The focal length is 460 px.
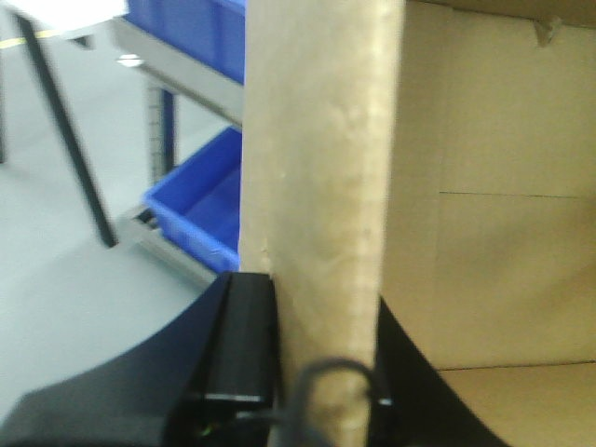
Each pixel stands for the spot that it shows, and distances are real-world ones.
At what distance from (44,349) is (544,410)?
1269mm

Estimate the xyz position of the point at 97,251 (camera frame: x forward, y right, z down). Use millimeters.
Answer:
(1469, -595, 158)

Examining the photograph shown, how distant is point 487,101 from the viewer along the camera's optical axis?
12.85 inches

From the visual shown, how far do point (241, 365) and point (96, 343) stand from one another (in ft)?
4.446

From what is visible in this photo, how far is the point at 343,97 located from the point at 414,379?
4.7 centimetres

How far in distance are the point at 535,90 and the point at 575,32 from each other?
0.050 meters

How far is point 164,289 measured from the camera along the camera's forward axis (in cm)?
137.5

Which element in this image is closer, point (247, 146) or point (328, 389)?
point (328, 389)

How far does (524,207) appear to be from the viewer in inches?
13.47

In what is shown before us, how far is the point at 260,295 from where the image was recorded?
10.2cm

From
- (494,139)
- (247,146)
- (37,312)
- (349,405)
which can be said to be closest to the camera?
(349,405)

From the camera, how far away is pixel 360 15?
0.071 m

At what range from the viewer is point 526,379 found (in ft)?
1.124

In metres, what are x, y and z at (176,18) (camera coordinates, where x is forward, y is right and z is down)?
(0.779, -0.183, -0.307)

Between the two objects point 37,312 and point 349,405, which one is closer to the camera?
point 349,405

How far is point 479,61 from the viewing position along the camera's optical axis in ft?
1.054

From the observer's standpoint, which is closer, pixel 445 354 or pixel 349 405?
pixel 349 405

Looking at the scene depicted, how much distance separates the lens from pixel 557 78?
1.086 feet

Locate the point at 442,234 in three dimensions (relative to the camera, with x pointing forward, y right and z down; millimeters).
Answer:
(330, 112, 23)

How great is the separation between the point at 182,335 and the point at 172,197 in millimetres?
1161

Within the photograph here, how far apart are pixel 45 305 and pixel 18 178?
0.526m

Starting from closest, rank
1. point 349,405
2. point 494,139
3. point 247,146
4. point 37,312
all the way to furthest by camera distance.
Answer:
1. point 349,405
2. point 247,146
3. point 494,139
4. point 37,312

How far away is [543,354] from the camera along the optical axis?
0.357 meters
